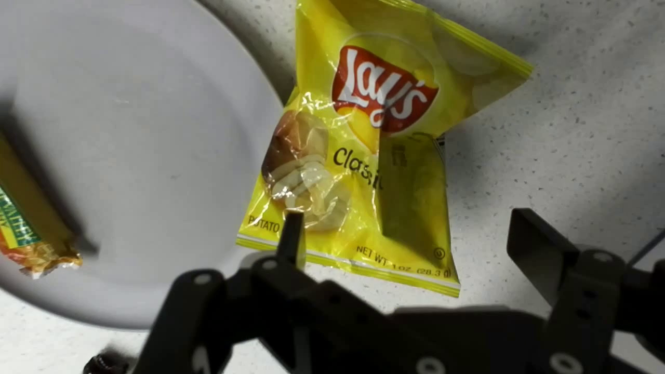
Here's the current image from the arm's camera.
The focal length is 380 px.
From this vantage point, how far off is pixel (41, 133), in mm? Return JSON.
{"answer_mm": 246}

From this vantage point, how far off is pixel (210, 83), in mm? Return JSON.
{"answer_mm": 231}

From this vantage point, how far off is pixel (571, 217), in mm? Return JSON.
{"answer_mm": 272}

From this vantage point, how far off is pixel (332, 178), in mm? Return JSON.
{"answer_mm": 204}

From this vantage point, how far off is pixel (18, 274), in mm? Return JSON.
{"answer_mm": 287}

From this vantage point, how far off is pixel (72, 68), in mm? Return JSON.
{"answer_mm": 229}

